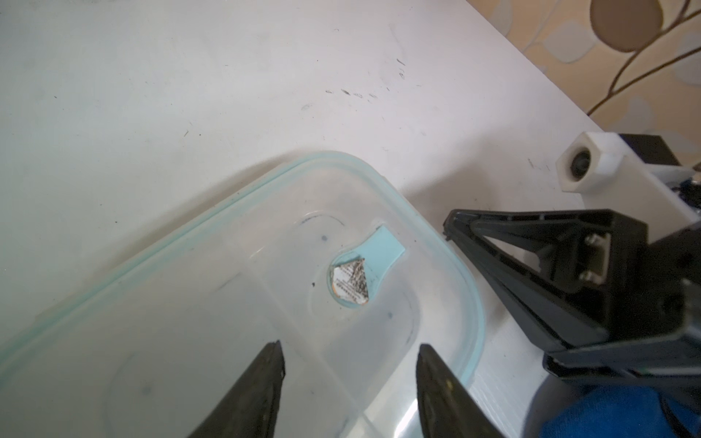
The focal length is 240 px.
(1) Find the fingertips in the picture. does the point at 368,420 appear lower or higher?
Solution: lower
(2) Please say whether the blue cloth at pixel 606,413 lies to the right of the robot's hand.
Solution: yes
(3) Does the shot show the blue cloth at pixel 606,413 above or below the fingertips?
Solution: below
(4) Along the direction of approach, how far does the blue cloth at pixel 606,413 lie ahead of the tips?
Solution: about 27 millimetres
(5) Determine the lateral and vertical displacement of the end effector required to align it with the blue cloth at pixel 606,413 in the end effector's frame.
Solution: right 170 millimetres and down 93 millimetres
